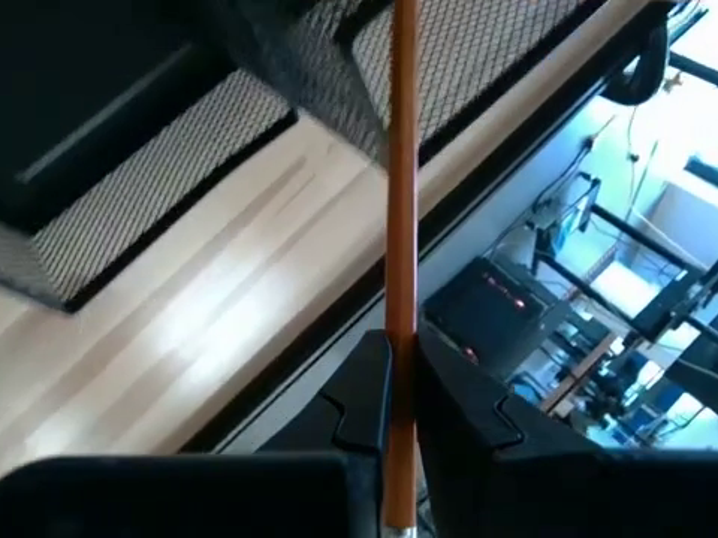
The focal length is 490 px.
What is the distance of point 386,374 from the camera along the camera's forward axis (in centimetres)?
8.2

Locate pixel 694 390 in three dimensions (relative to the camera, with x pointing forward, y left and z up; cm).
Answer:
(273.5, -190.2, -69.3)

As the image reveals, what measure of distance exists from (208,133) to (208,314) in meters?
0.137

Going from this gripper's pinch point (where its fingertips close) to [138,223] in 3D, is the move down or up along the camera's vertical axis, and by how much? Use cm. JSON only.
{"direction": "up", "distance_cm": 3.4}

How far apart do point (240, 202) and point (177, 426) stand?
7.56 inches

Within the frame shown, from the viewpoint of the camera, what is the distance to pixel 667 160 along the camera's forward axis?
151.26 inches

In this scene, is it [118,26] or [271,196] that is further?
[271,196]

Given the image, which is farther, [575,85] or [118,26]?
[575,85]

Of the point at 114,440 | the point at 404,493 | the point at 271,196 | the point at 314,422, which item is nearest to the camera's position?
the point at 314,422

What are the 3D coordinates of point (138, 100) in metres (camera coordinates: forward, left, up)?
(0.179, 0.082, 0.062)

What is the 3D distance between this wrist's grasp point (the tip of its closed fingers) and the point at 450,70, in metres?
0.089

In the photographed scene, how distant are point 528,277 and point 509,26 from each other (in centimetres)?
314.5

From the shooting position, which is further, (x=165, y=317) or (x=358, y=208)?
(x=358, y=208)

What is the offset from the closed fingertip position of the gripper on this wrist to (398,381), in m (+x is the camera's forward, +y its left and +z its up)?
(-0.016, 0.003, -0.003)

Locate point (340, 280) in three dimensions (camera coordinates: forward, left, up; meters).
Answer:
(0.355, 0.014, -0.008)

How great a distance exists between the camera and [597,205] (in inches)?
140.78

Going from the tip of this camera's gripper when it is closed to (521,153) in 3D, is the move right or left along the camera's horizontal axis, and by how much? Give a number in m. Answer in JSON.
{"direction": "right", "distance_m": 0.119}

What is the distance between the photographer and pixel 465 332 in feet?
9.437

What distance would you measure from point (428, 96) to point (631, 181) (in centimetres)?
457.3

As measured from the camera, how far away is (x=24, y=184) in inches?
6.77

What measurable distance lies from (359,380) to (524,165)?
0.363m

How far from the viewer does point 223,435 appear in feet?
1.250

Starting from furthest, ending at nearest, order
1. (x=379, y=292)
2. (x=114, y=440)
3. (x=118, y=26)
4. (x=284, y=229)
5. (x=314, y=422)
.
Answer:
(x=379, y=292) > (x=114, y=440) > (x=284, y=229) > (x=118, y=26) > (x=314, y=422)

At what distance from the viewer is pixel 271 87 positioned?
0.169 metres

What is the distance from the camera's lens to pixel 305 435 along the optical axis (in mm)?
62

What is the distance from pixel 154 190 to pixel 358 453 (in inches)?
5.62

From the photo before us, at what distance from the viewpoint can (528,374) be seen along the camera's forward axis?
3.171m
